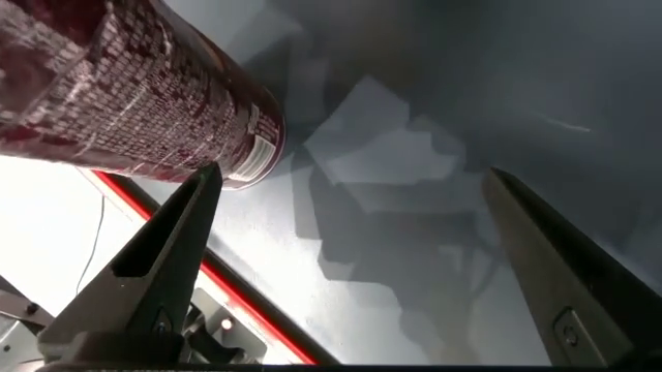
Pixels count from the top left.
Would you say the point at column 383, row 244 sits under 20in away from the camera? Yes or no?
Yes.

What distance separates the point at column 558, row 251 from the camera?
The estimated depth of the point at column 558, row 251 from the camera is 3.2in.

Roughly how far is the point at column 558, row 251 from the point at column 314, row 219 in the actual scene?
The 3D distance between the point at column 558, row 251 and the point at column 314, row 219 comes to 5.4in.

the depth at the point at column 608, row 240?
The range from the camera to the point at column 608, row 240 is 7.3in.

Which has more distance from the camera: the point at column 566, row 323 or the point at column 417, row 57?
As for the point at column 417, row 57 and the point at column 566, row 323, the farther away is the point at column 417, row 57.

